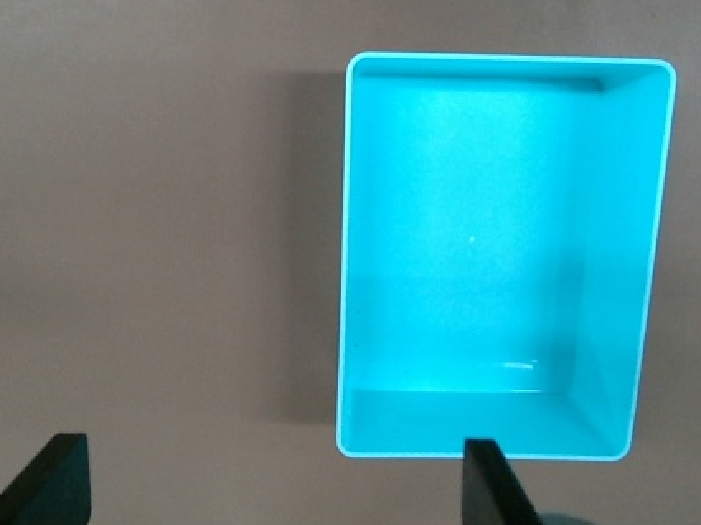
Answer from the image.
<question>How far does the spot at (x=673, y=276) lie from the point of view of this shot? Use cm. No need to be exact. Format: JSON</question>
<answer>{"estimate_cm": 61}</answer>
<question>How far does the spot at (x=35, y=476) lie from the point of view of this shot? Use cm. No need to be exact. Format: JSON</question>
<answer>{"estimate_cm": 13}</answer>
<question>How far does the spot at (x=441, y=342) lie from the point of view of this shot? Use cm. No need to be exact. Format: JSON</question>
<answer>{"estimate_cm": 61}</answer>
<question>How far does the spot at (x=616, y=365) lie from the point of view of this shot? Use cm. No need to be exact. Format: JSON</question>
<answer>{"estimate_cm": 55}</answer>
